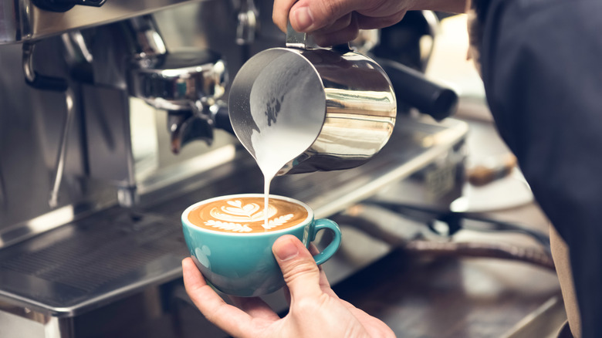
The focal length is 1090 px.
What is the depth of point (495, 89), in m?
0.630
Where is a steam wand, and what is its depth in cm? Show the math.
Position in the image: (66, 126)
Edges: (31, 42), (57, 204)
Apparent span = √((57 − 31)² + (204 − 42)²) = 164 px
Actual span ≈ 14.1 cm
Distance from the camera = focal length × actual span ÷ apparent span = 1090 × 14.1 ÷ 164 = 93.7 cm
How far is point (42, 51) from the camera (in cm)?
101.4
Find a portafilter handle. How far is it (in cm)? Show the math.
Position in the image: (420, 90)
Edges: (375, 60), (453, 113)
Apparent span = √((453 − 375)² + (113 − 60)²) = 94 px
Actual span ≈ 8.7 cm
Distance from the camera = focal length × actual span ÷ apparent span = 1090 × 8.7 ÷ 94 = 100.9 cm
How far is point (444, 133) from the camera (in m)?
1.269
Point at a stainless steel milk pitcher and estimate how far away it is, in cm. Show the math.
Position in the image: (313, 105)
Edges: (231, 88), (394, 120)
Apparent span = √((394 − 231)² + (120 − 88)²) = 166 px
Actual span ≈ 12.4 cm
Distance from the camera = focal length × actual span ÷ apparent span = 1090 × 12.4 ÷ 166 = 81.4 cm
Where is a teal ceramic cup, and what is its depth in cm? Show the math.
Position in the image: (249, 251)
Edges: (192, 258), (340, 240)
Apparent span = √((340 − 192)² + (258 − 240)²) = 149 px
Actual span ≈ 10.8 cm
Distance from the camera = focal length × actual span ÷ apparent span = 1090 × 10.8 ÷ 149 = 79.0 cm
